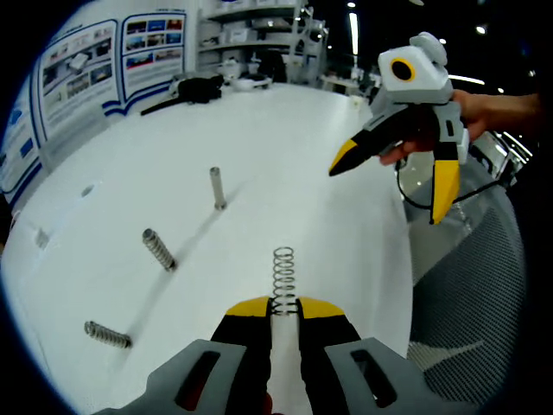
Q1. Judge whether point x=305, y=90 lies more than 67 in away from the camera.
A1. no

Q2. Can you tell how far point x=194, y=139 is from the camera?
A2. Looks like 37.6 cm.

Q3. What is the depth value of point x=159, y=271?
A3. Looks like 15.9 cm.

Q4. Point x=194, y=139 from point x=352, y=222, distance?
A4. Around 37.9 cm.

